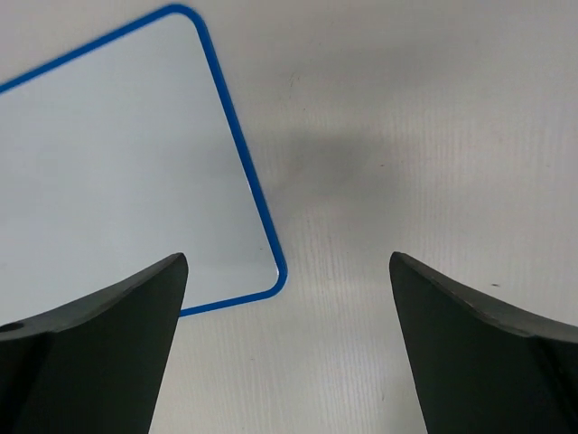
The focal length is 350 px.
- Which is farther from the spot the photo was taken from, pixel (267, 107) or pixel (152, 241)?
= pixel (152, 241)
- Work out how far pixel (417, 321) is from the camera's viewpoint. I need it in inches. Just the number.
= 4.7
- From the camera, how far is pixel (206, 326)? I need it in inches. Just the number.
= 11.3
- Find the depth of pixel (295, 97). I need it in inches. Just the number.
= 9.2
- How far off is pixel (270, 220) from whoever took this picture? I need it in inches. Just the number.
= 10.1
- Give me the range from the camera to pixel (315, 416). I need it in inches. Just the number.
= 11.3
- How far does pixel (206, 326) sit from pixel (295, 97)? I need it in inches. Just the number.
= 7.5
